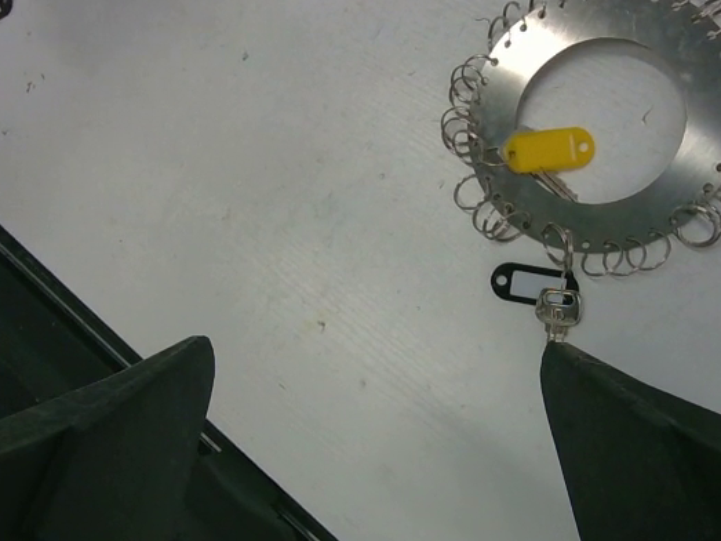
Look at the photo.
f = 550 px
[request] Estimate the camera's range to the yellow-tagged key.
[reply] 0.297 meters
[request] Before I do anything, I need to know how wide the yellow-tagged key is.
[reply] 0.022 meters
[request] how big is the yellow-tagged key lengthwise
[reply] 0.049 meters
